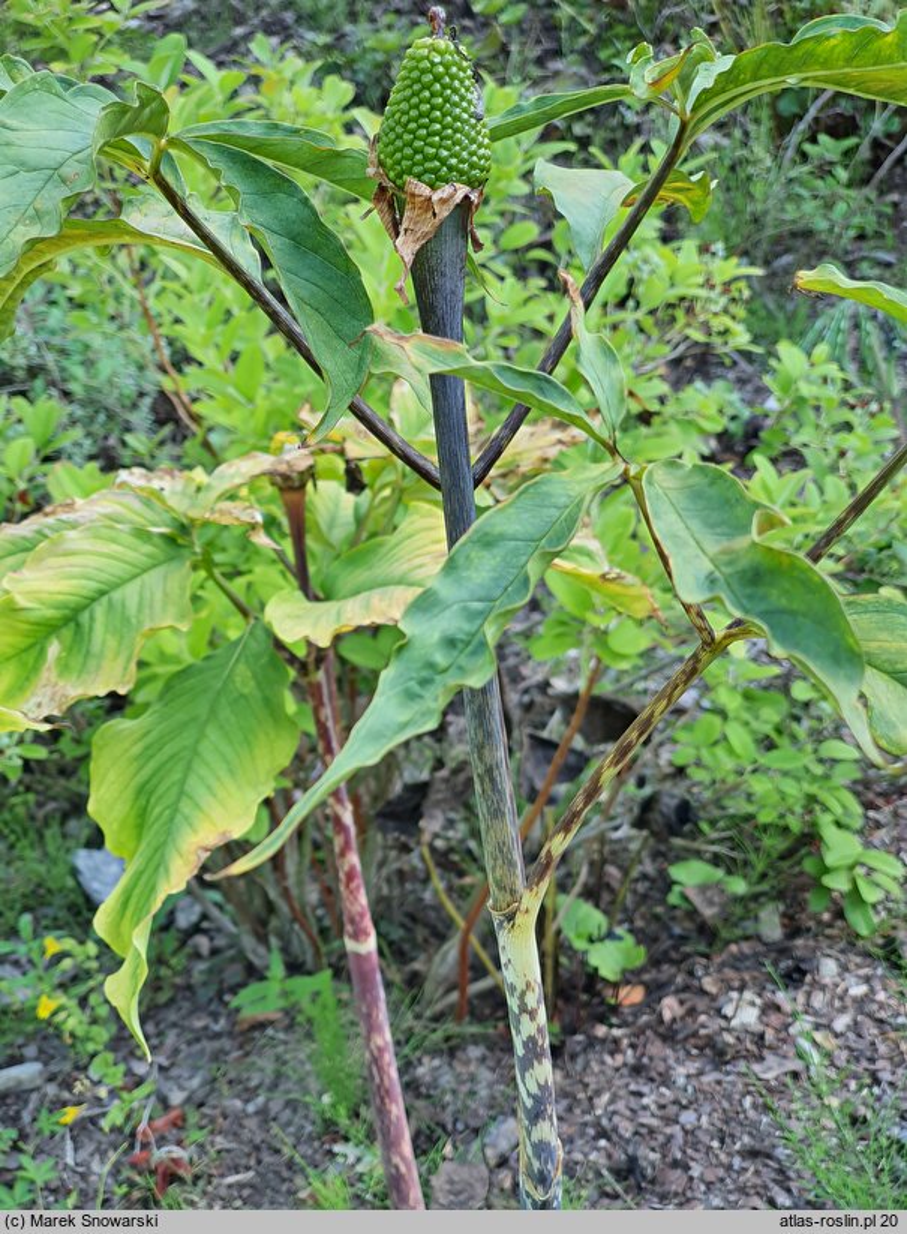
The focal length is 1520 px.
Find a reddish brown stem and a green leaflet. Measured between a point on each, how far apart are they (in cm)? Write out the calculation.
Reddish brown stem: at (359, 912), depth: about 69.6 cm
Green leaflet: at (185, 789), depth: about 62.4 cm
Gap in the image plane: about 9.3 cm
Depth gap = 69.6 - 62.4 = 7.2 cm
Total distance = sqrt(gap in the image plane^2 + depth gap^2) = sqrt(9.3^2 + 7.2^2) = 11.8 cm
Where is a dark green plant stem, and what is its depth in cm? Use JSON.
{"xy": [495, 739], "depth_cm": 52.4}
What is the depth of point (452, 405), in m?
0.494
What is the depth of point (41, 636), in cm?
62.9
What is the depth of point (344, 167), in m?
0.495
